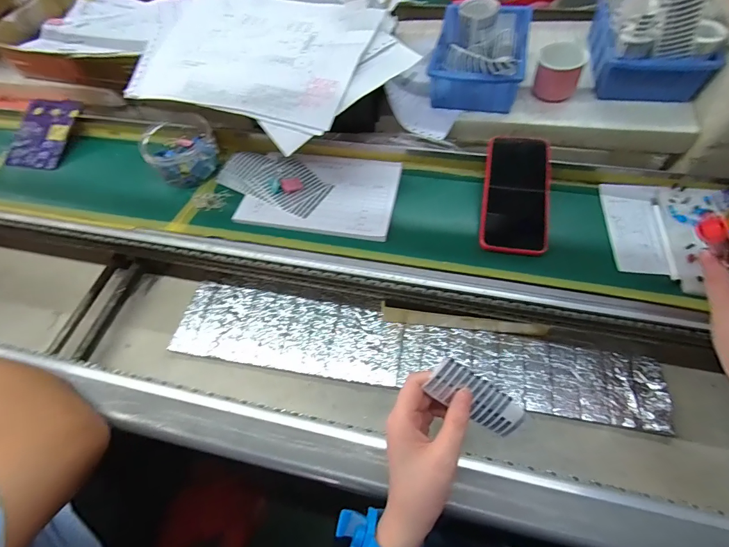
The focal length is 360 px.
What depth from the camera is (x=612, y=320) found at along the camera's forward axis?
39.7 cm

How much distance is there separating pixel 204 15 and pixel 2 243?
505 millimetres

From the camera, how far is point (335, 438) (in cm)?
34.4

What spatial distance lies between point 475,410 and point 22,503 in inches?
13.79

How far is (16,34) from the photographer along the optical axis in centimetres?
62.8

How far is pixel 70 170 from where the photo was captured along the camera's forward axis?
0.59 m

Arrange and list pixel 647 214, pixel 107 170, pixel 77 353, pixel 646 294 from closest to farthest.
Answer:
pixel 646 294
pixel 647 214
pixel 77 353
pixel 107 170

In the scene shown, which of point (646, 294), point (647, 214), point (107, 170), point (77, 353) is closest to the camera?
point (646, 294)

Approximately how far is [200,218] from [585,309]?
490 millimetres

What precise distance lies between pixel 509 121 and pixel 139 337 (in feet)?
2.04

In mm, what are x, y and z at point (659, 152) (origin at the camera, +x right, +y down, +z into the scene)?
(408, -167, 491)

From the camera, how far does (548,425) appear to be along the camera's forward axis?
0.44 m

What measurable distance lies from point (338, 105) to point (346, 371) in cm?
33.5

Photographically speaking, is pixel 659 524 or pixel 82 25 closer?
pixel 659 524

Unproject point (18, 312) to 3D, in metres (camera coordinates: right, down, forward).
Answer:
(-0.564, 0.063, 0.606)

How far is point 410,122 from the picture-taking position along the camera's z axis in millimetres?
527

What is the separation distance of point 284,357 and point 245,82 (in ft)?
1.18

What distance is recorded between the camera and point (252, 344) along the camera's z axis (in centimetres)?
51.4

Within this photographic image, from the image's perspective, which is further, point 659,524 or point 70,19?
point 70,19

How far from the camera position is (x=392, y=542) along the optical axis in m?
0.27

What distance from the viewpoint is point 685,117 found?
0.47 metres

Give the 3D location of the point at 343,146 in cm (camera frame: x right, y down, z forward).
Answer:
(-3.2, -18.9, 54.0)
